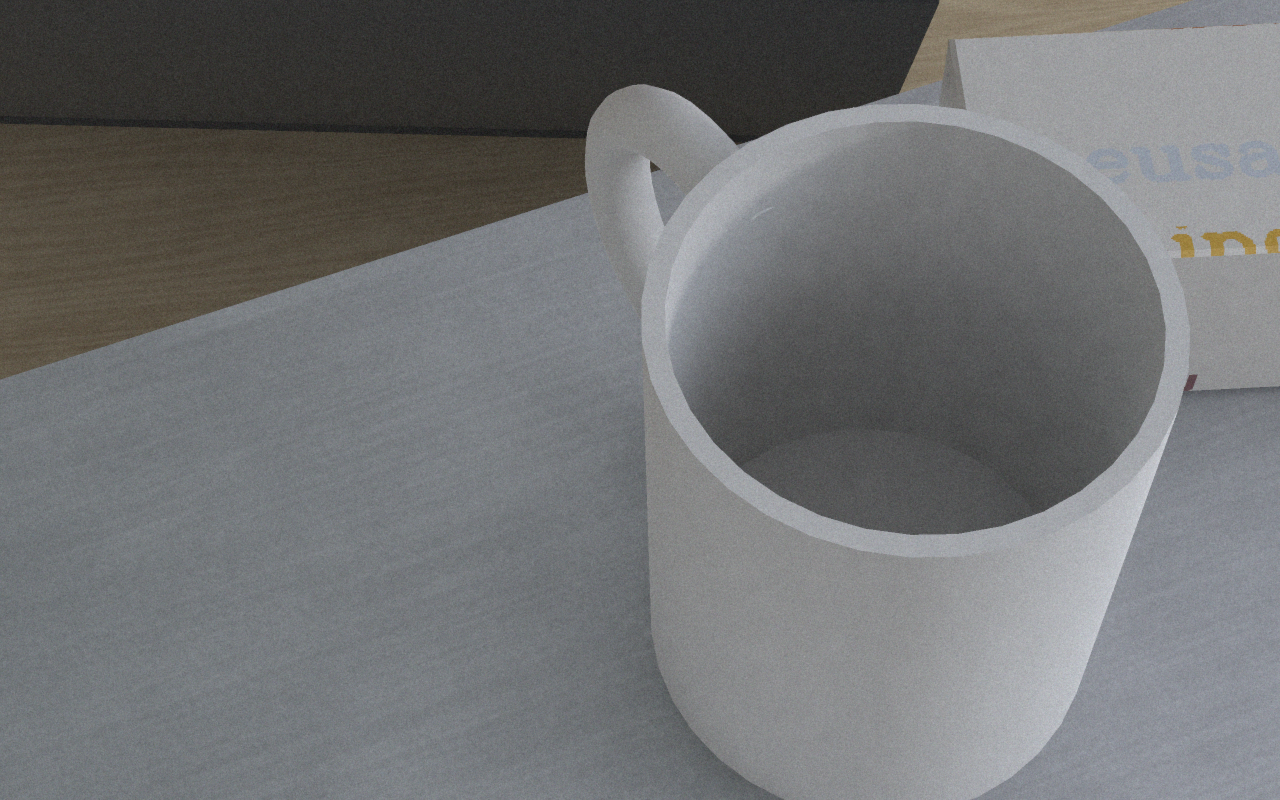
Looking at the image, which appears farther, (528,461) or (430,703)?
(528,461)

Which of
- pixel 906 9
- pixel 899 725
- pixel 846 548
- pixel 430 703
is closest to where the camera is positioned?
pixel 846 548

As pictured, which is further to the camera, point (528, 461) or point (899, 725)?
point (528, 461)

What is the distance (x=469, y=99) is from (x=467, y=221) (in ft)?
0.177

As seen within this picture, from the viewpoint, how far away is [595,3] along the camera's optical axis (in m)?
0.511

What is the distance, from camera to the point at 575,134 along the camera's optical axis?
705mm

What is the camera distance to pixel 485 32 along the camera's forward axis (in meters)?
0.549

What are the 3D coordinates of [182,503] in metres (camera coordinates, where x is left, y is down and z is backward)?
(0.074, 0.017, -0.357)

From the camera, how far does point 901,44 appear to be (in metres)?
0.548

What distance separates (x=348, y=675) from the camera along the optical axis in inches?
13.39

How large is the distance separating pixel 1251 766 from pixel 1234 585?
0.030m

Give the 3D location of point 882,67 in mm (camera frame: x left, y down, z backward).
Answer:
(-64, -88, -579)

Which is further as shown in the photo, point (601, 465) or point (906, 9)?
point (906, 9)

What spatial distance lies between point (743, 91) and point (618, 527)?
0.955 feet

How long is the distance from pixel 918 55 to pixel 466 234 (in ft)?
1.220

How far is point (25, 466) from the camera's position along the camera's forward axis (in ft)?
1.185

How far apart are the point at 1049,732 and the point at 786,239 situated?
8.5 centimetres

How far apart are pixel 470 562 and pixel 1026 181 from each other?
112 millimetres

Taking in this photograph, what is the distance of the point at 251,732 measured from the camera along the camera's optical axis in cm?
33.5

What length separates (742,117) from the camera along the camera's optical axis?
2.186 ft

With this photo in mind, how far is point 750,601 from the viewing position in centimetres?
28.1

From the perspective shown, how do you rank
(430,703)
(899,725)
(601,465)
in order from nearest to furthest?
(899,725) → (430,703) → (601,465)

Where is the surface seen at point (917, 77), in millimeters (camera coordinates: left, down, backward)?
(-91, -106, -720)
